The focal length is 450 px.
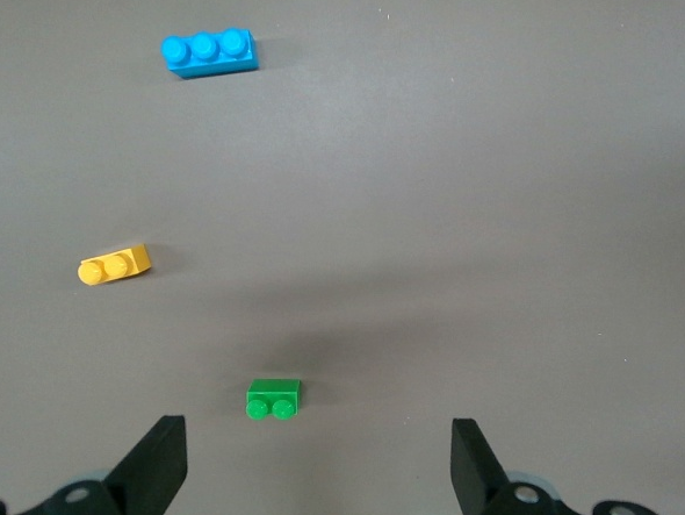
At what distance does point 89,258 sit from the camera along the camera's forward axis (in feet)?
1.716

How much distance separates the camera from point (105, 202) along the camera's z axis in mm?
555

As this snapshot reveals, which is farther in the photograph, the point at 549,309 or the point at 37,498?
the point at 37,498

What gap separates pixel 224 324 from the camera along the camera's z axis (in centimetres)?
58.5

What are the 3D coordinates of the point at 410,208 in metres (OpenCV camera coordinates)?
(0.085, -0.061, 0.559)

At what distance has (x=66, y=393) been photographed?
1.972 ft

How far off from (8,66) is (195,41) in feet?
0.781

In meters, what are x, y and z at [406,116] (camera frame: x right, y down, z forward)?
(0.077, -0.169, 0.539)

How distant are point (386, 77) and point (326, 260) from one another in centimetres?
23.2

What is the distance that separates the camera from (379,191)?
1.821 ft

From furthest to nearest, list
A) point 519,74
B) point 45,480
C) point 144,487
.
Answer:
point 45,480, point 519,74, point 144,487

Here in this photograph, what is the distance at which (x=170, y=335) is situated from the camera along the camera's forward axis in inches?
23.12

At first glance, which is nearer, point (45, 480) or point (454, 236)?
point (454, 236)

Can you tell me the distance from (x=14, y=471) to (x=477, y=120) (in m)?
0.771

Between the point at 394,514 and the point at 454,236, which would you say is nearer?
the point at 454,236

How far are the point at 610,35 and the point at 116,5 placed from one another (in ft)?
1.889

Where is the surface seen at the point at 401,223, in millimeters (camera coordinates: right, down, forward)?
(73, -42, 563)

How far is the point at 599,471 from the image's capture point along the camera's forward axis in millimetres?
629

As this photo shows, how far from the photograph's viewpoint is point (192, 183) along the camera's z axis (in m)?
0.551

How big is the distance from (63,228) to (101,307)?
0.109 metres

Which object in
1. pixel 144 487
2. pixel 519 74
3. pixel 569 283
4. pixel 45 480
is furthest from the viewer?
pixel 45 480

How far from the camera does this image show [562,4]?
1.694 ft

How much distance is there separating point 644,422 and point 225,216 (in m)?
0.634
